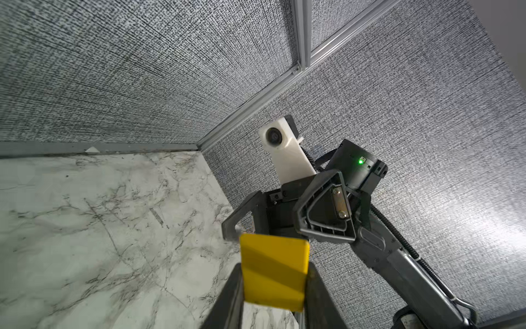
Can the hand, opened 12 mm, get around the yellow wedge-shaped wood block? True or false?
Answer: false
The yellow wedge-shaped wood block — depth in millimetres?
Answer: 76
